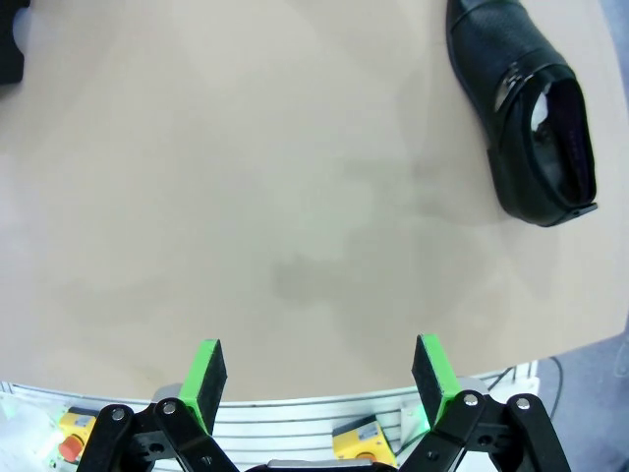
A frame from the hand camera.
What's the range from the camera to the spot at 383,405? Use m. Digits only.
0.488
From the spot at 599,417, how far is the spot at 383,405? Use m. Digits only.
1.844
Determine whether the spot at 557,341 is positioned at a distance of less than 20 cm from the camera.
No
